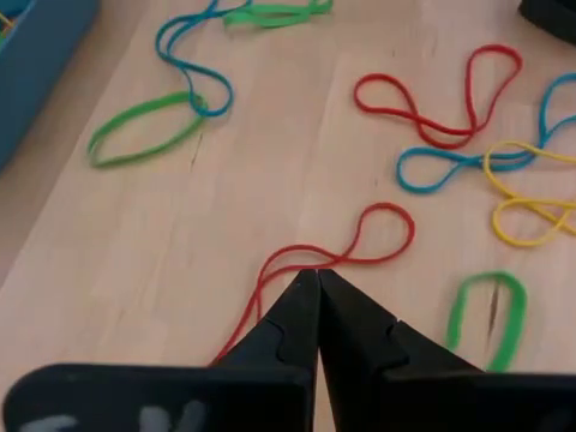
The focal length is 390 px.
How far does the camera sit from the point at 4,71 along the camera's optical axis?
19.9 centimetres

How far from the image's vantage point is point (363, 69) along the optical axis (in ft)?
0.81

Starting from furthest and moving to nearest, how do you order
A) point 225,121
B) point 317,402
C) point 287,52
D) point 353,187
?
point 287,52 → point 225,121 → point 353,187 → point 317,402

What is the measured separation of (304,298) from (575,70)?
25.8 cm

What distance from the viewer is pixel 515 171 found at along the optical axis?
215 mm

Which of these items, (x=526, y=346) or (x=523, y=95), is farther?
(x=523, y=95)

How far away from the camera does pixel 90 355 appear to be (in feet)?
0.58

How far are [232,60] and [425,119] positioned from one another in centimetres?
12.7

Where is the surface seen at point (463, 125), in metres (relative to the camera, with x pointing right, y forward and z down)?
(0.101, 0.229, -0.052)

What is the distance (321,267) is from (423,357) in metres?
0.13

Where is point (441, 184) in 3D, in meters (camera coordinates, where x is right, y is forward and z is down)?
(0.081, 0.211, -0.017)

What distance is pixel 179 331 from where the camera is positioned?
0.18 m

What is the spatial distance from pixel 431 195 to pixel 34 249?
0.702 ft

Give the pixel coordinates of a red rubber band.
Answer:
(339, 258)

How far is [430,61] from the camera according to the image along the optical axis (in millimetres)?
250

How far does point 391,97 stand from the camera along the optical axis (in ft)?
0.78

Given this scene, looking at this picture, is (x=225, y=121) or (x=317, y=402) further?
(x=225, y=121)

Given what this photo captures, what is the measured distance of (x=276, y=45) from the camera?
0.852 ft
